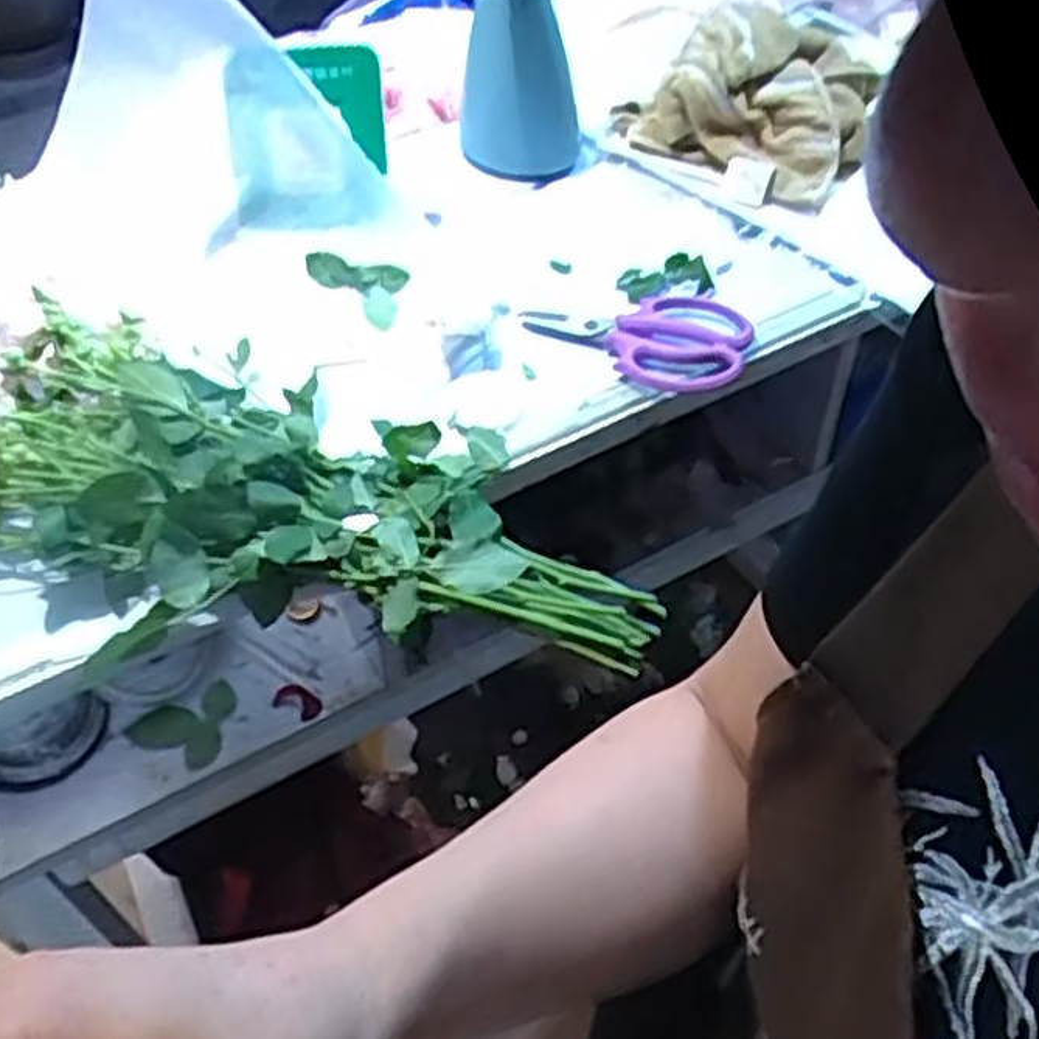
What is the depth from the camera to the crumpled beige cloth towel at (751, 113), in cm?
86.4
